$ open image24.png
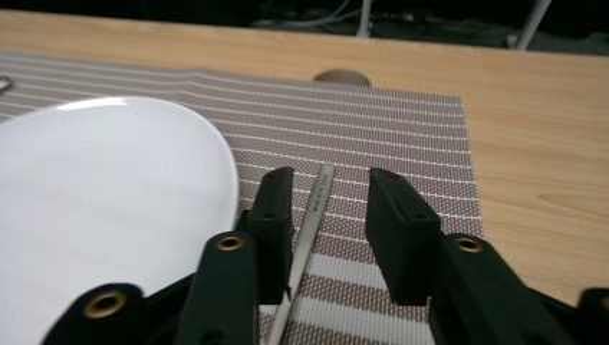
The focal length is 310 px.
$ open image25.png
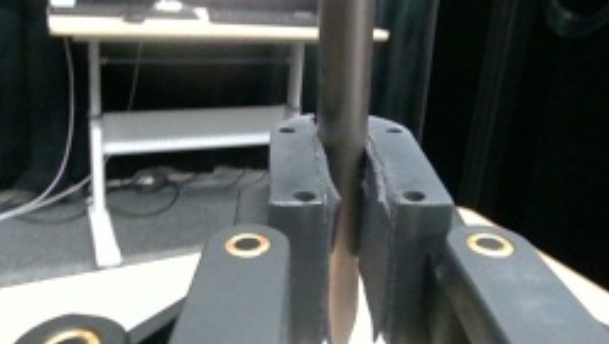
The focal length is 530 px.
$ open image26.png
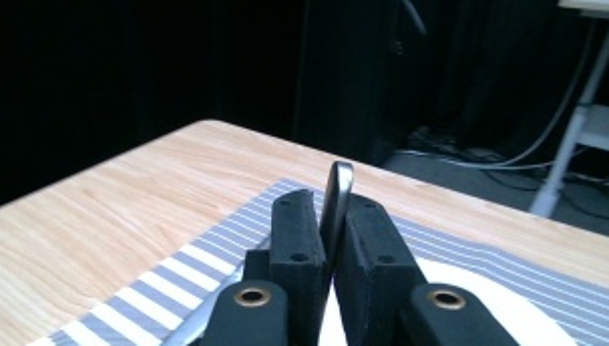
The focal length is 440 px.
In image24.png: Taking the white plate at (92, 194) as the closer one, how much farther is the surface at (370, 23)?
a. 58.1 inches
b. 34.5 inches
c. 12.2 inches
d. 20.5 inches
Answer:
a
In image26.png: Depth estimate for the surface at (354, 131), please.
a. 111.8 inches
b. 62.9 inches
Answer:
b
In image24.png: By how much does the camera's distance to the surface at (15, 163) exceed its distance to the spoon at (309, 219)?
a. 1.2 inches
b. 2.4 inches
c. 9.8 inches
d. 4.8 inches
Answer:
a
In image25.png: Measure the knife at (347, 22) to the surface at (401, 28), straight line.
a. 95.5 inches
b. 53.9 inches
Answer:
a
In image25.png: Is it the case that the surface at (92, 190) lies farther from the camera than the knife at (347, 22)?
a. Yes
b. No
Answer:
a
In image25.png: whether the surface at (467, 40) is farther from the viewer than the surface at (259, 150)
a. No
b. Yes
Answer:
a
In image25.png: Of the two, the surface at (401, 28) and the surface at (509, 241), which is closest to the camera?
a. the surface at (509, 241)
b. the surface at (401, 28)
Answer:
a
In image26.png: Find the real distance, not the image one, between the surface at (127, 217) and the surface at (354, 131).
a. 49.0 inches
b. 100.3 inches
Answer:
a
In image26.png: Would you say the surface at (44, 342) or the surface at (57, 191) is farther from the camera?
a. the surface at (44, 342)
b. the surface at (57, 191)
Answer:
b
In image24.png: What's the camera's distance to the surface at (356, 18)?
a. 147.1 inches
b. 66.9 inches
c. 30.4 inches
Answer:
b
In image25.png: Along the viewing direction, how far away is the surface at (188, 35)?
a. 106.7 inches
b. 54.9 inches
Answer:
b
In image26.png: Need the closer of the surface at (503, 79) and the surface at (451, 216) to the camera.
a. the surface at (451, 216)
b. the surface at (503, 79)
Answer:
a
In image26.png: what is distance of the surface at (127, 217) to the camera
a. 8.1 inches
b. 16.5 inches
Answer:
b
